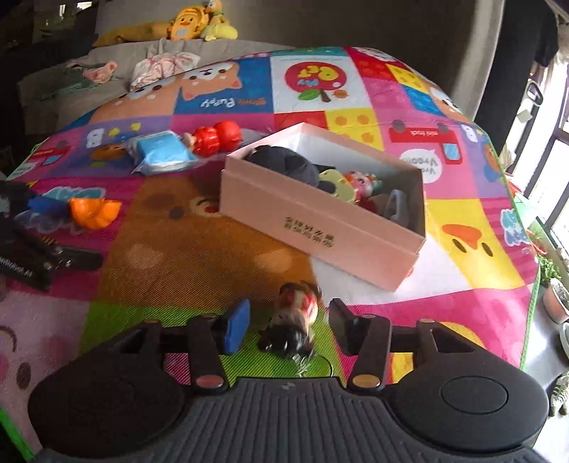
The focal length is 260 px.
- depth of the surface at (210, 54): 42.4 in
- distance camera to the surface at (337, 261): 9.7 in
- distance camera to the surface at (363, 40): 38.4 in
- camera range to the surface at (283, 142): 13.6 in
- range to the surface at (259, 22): 41.9 in
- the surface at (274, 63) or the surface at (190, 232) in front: the surface at (190, 232)
